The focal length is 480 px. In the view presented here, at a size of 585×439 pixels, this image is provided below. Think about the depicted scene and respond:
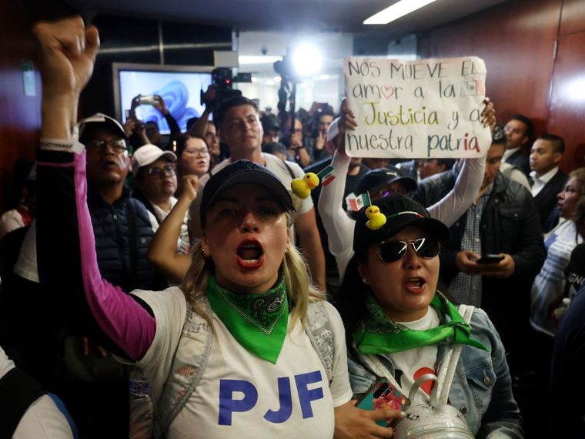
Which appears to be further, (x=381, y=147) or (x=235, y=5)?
(x=235, y=5)

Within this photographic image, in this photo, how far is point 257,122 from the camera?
8.73ft

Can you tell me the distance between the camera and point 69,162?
3.34 ft

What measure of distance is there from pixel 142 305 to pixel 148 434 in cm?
36

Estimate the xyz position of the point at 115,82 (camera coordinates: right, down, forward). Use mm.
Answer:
(-2763, -2139, 7580)

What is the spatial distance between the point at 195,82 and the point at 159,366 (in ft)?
25.4

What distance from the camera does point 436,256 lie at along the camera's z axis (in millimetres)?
1561

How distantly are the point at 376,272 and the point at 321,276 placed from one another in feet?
3.34

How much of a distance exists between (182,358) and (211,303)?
18 cm

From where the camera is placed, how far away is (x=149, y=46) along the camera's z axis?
8259 mm

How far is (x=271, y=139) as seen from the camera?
257 inches

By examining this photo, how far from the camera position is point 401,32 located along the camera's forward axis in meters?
9.53

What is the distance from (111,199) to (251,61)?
12.7 meters

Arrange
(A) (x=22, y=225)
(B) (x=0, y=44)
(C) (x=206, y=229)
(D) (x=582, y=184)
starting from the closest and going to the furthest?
(C) (x=206, y=229), (D) (x=582, y=184), (A) (x=22, y=225), (B) (x=0, y=44)

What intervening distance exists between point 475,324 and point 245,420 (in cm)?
85

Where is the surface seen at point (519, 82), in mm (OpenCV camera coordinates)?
(3129, -1890, 6521)

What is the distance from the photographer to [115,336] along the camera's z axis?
3.62 ft

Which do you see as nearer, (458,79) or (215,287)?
(215,287)

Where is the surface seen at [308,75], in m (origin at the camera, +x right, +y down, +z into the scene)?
(0.30, -2.72, 9.08)

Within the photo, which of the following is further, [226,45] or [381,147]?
[226,45]

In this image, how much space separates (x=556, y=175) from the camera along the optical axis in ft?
15.2

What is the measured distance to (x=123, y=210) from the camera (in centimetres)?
233

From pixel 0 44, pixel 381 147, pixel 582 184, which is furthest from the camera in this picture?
pixel 0 44
